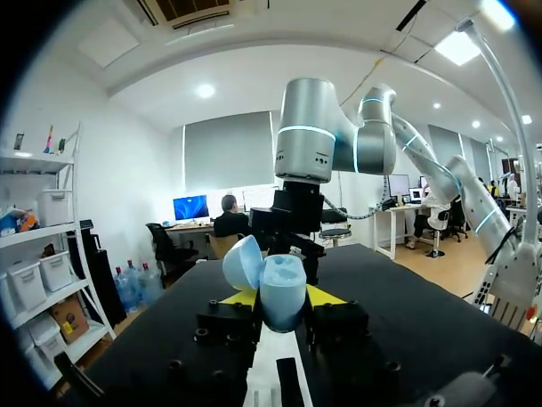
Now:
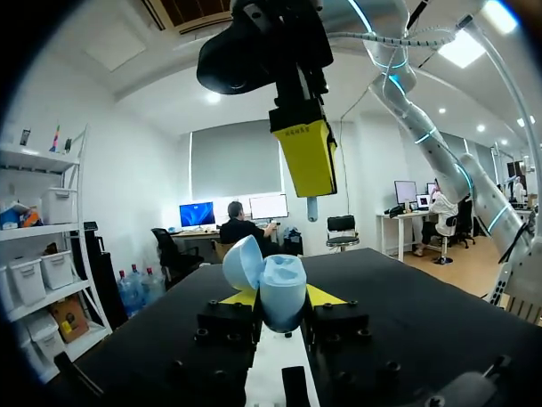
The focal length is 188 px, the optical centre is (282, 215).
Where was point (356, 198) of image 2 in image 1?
[349, 190]
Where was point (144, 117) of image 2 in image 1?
[137, 111]
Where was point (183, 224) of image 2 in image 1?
[177, 218]
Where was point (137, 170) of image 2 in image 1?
[130, 165]
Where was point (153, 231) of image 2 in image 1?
[148, 225]
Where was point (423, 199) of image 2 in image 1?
[415, 193]
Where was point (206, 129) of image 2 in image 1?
[199, 122]
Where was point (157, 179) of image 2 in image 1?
[150, 173]
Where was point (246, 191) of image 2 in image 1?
[240, 183]
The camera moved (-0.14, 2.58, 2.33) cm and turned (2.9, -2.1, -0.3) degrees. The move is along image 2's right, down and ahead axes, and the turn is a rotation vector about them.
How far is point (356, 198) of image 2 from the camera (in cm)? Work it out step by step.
Match in image 1: (349, 190)
Lens distortion: small
Corrected for the turn = (349, 190) rotated by (-2.9, 2.1, 0.3) degrees = (357, 200)
Shift in y = 200 - 198 = 2 px, too small to triangulate
Estimated depth ≈ 288.0 cm
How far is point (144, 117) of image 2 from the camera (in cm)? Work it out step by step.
Match in image 1: (137, 111)
Lens distortion: too large to triangulate
Estimated depth ≈ 191.2 cm
